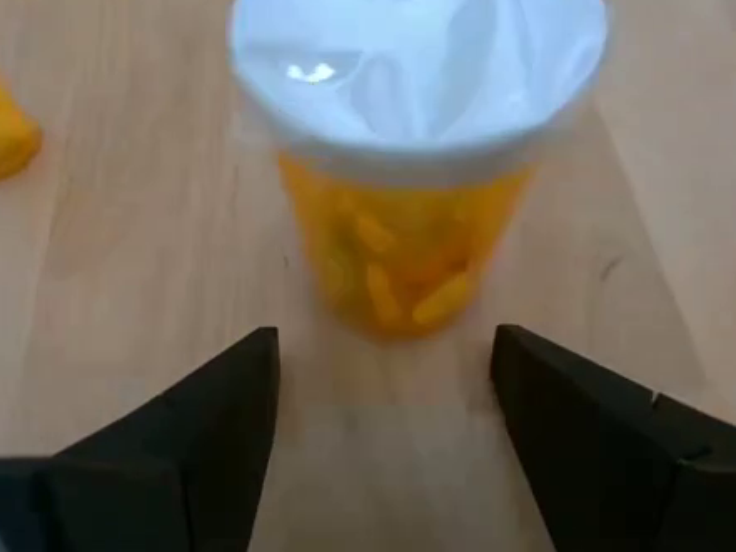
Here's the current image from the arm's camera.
wrist cam up-down from the gripper's centerline to the upright wide-capped bottle at (413, 135): up by 47 mm
